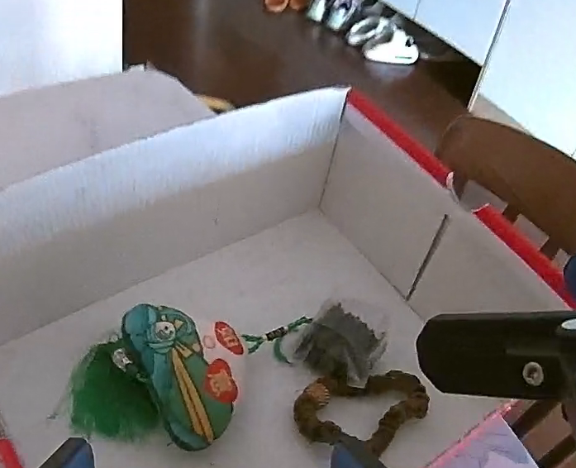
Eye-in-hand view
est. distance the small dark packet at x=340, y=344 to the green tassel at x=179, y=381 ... 9.8 centimetres.
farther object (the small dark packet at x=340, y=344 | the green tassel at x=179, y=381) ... The small dark packet.
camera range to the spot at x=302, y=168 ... 42.6 centimetres.
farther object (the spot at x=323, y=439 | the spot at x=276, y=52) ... The spot at x=276, y=52.
